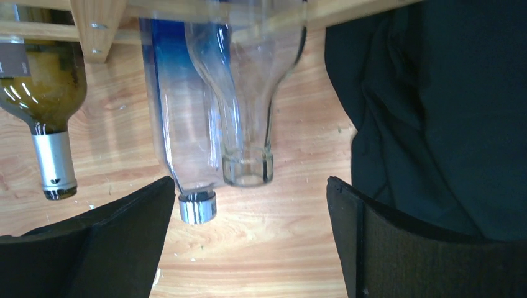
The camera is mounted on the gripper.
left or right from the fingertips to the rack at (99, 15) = left
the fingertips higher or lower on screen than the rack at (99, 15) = lower
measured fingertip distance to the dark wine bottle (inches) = 8.5
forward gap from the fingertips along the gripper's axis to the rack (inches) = 1.8
